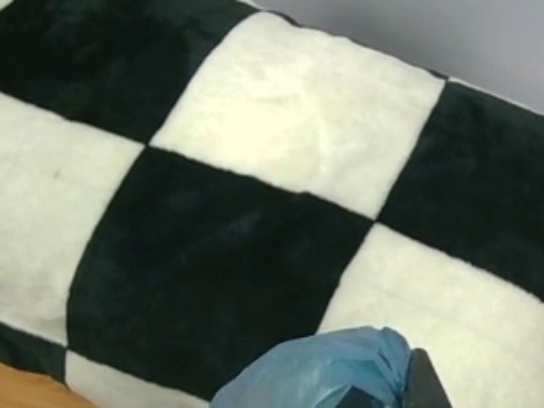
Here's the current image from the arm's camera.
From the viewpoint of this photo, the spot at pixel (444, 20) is 617mm away.
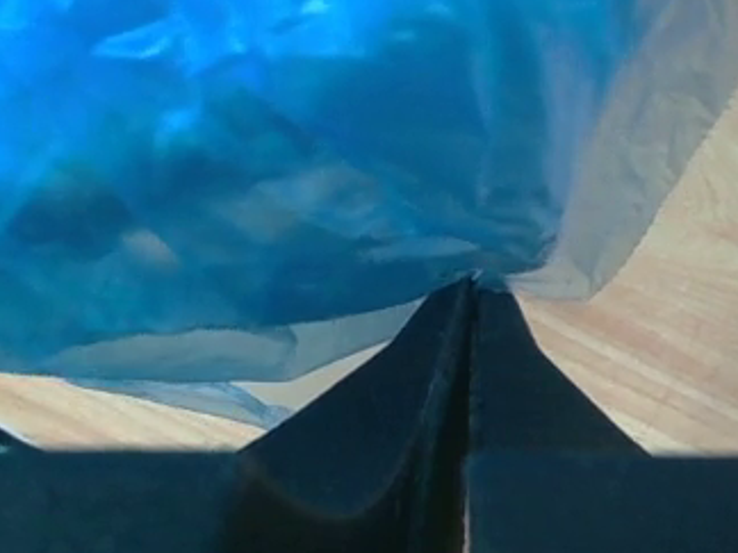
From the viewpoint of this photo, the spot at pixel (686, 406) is 316mm away.
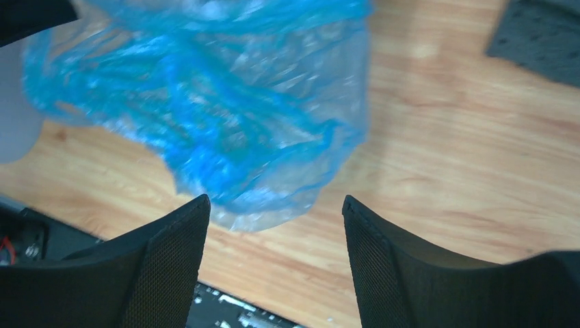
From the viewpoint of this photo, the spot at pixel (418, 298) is 62mm away.
